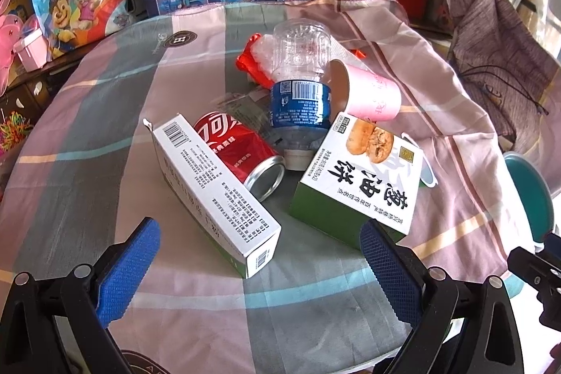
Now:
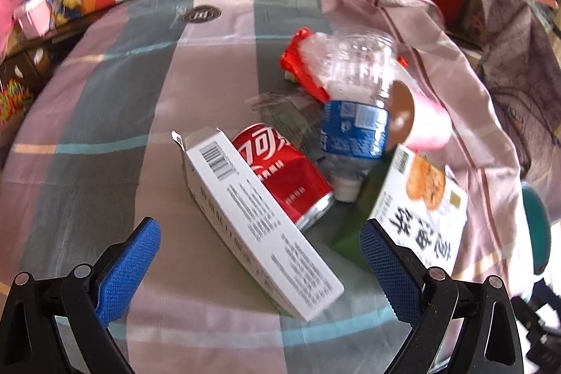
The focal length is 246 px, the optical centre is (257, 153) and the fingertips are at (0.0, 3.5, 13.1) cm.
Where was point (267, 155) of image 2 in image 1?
[221, 133]
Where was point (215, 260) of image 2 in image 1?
[183, 230]
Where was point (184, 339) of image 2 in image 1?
[152, 302]
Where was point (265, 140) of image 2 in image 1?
[219, 122]
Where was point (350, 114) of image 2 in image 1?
[287, 90]
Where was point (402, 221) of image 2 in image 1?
[343, 171]
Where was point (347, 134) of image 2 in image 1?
[287, 107]
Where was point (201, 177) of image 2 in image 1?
[162, 148]
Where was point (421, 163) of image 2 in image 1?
[365, 125]
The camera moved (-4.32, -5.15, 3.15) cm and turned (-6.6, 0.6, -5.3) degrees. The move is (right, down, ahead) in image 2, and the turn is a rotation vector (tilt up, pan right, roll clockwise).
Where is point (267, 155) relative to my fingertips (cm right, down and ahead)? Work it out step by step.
Same point in image 1: (221, 133)
Lens distortion: small
Corrected for the turn = (221, 133) rotated by (6.6, -0.6, 5.3) degrees = (221, 101)
Disparity in y = 101 − 155 = -54 px
Pixels from centre = 101 − 153 = -52 px
Depth = (focal length × move down − pixels from centre × move ahead) / disparity = (246 × (-5.15) − (-52) × 3.15) / (-54) = (-1266.9 − (-163.8)) / (-54) = -1103.1 / (-54) = 20.4 cm
Right of the camera = (x − centre x) × depth / focal length = (267 − 257) × 20.4 / 246 = 0.8 cm
Down from the camera = (y − centre y) × depth / focal length = (155 − 153) × 20.4 / 246 = 0.2 cm
From the fingertips = (right, down, depth) − fingertips = (0.8, 0.2, 20.4) − (0.0, 3.5, 13.1) = (0.8, -3.3, 7.3) cm
Is that point where the fingertips would close? no
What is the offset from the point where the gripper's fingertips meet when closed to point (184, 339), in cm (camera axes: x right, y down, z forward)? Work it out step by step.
Same point in image 1: (152, 302)
Lens distortion: too large to triangulate
Depth by eye ≈ 15.3 cm
Right of the camera ≈ -6.0 cm
Down from the camera ≈ 15.3 cm
From the fingertips = (right, down, depth) − fingertips = (-6.0, 15.3, 15.3) − (0.0, 3.5, 13.1) = (-6.0, 11.8, 2.2) cm
Is that point where the fingertips would close? no
